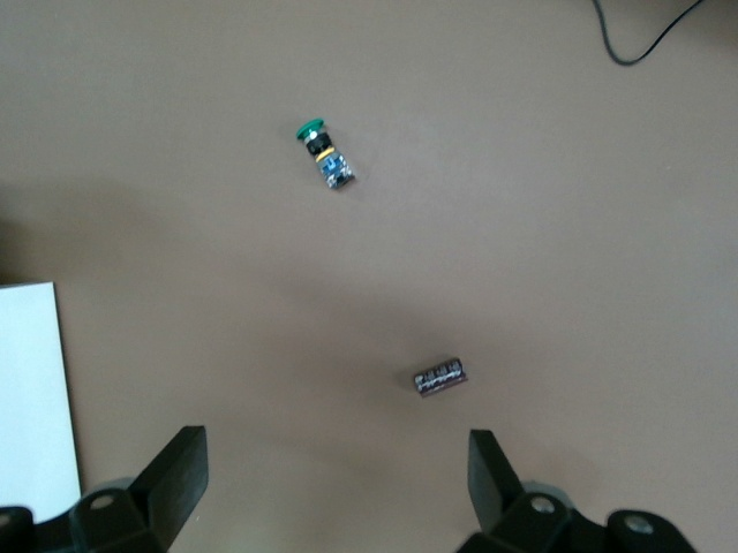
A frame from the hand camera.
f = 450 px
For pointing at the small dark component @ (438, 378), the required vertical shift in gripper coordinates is down.
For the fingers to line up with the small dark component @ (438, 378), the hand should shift 10 cm right.
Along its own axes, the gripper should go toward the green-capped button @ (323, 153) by 4 cm left and 16 cm up.
